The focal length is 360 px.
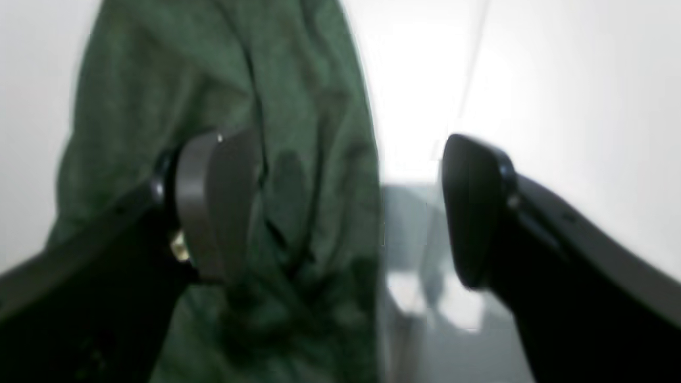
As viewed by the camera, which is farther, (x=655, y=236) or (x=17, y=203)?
(x=17, y=203)

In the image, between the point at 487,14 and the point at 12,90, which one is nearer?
the point at 487,14

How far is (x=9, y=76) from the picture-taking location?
0.674 feet

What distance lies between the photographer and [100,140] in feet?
0.59

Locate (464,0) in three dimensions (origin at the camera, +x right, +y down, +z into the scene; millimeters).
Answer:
(52, -79, 148)

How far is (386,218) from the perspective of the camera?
0.16 metres

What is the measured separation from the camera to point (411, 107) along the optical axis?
154 mm

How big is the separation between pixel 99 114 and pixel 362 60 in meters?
0.14

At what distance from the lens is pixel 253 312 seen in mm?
166

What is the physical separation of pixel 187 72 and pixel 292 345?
138mm

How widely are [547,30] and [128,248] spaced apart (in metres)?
0.16

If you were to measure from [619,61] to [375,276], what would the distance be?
0.424 feet

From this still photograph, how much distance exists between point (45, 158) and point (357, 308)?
0.19 meters

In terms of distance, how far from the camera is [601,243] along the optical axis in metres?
0.06

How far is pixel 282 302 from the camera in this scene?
0.537 feet

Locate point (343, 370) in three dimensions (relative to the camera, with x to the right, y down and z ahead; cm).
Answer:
(0.2, 8.1, 16.4)

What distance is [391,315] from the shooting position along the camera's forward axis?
15.9 cm

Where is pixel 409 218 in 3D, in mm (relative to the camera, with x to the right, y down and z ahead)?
(30, 11, 156)

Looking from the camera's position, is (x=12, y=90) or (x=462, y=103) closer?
(x=462, y=103)

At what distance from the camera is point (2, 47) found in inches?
8.10

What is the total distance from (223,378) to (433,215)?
0.13m
